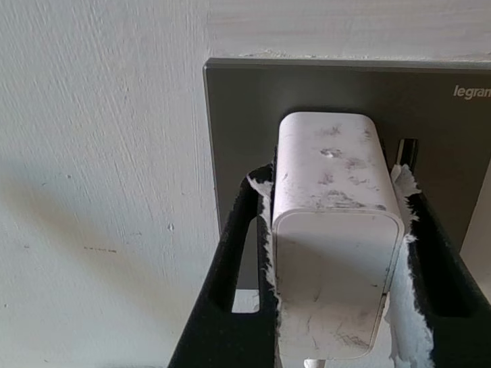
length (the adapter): 2.8 in
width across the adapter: 1.2 in
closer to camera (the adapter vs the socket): the adapter
